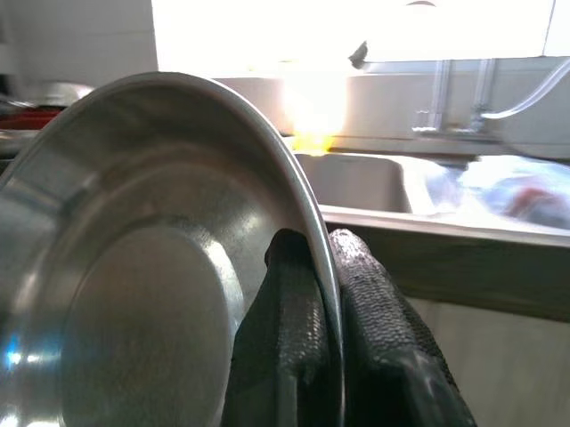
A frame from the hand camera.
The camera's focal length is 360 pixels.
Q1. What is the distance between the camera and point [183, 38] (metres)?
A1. Roughly 1.085 m.

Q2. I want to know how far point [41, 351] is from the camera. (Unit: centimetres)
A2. Roughly 16.1 cm.

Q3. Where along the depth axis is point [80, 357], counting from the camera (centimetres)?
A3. Roughly 15.5 cm.

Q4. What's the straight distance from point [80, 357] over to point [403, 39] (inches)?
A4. Roughly 38.1 in.

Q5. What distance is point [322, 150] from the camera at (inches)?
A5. Roughly 36.1 in.

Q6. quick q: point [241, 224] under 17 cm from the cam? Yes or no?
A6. Yes.

